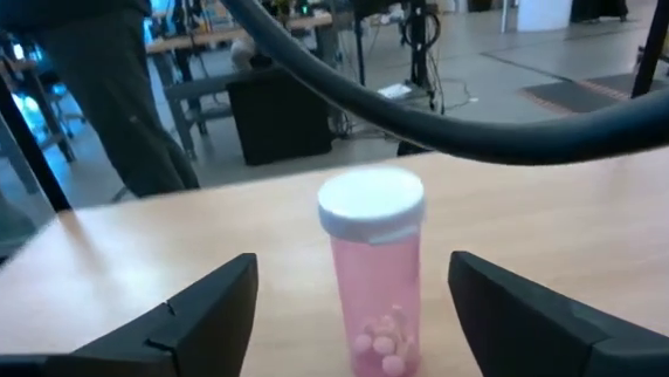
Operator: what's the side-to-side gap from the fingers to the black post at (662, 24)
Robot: 201 mm right
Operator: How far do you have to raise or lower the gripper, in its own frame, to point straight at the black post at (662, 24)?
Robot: 80 mm up
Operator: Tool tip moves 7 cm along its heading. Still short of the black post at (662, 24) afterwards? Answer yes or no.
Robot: Yes
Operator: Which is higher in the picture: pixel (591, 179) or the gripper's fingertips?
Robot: Pixel (591, 179)
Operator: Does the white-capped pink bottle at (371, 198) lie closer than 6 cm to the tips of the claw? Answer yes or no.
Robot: Yes
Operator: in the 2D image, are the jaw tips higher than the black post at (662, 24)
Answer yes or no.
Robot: No
